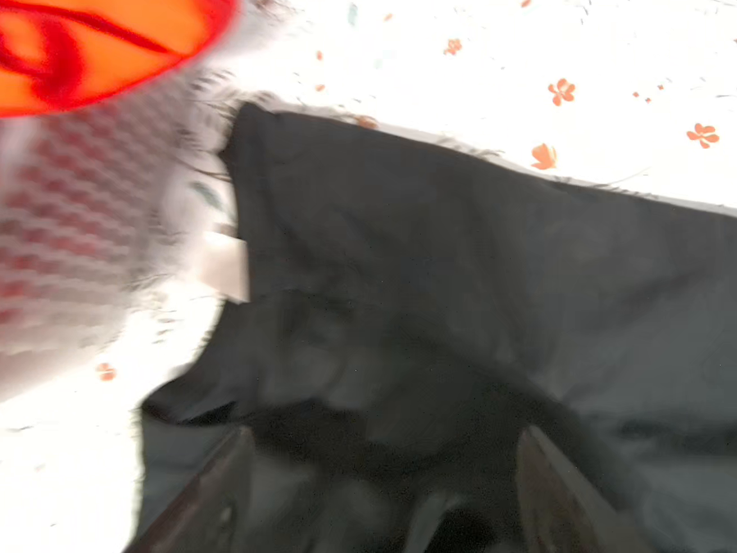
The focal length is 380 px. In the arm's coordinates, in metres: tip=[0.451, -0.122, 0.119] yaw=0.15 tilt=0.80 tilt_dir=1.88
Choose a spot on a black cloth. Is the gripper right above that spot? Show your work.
Black cloth: at (474, 300)
Going straight down, the gripper lands at: (410, 412)
Error right in the picture: about 0.034 m
Error up in the picture: about 0.049 m
Picture right, in the arm's axes = (cos(yaw), sin(yaw)) = (cos(0.15), sin(0.15)) = (0.989, 0.149)
Picture up, in the arm's axes = (-sin(yaw), cos(yaw)) = (-0.149, 0.989)
Move = error right * picture right + error up * picture up = 0.034 * (0.989, 0.149) + 0.049 * (-0.149, 0.989) = (0.026, 0.054) m
Target = tip + move = (0.451, -0.122) + (0.026, 0.054) = (0.477, -0.068) m
Distance to move = sqrt(0.026^2 + 0.054^2) = 0.060 m
Lined up (within 0.02 m)? 0.060 >= 0.02, so no
